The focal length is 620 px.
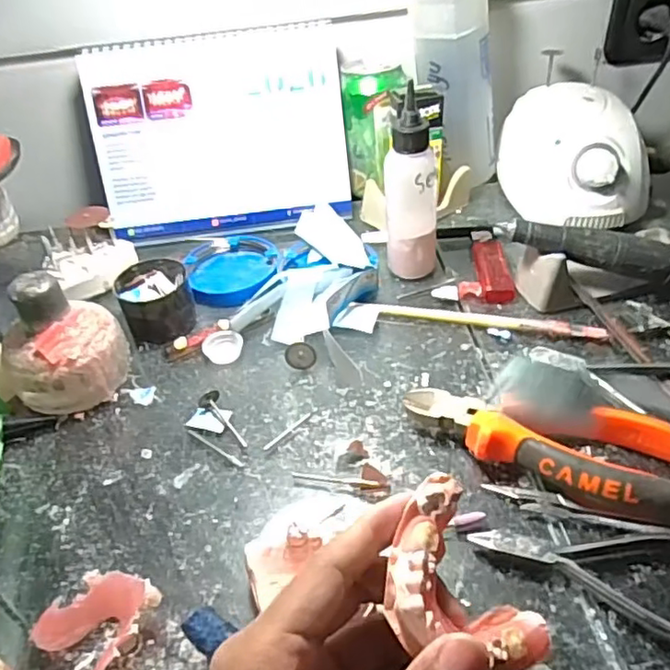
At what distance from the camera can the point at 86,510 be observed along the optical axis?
0.35 metres

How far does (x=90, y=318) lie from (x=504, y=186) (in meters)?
0.37

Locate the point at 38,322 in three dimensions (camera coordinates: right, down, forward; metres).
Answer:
(-0.183, -0.008, 0.381)

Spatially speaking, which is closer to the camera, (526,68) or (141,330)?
(141,330)

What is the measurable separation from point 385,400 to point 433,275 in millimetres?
137

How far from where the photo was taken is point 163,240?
53.1 centimetres

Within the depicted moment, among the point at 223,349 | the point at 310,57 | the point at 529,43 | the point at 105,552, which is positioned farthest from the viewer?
the point at 529,43

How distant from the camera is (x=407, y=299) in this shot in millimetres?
463

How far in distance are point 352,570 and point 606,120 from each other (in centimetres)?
43.8

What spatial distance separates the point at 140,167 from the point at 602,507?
42.9 cm

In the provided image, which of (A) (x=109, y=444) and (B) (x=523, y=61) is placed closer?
(A) (x=109, y=444)

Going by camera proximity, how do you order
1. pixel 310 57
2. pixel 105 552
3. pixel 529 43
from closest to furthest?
pixel 105 552 < pixel 310 57 < pixel 529 43

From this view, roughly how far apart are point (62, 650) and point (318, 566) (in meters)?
0.16

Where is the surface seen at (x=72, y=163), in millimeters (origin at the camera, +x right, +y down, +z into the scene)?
(-254, -166, 596)

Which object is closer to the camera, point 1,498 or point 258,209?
point 1,498

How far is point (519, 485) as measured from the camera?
33.7cm

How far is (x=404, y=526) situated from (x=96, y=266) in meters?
0.37

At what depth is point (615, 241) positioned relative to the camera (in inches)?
16.32

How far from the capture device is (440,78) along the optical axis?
1.688 ft

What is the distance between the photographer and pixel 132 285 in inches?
17.78

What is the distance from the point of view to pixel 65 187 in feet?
1.99

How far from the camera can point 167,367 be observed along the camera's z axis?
1.416 feet

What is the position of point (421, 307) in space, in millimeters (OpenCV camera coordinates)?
(64, -20, 455)
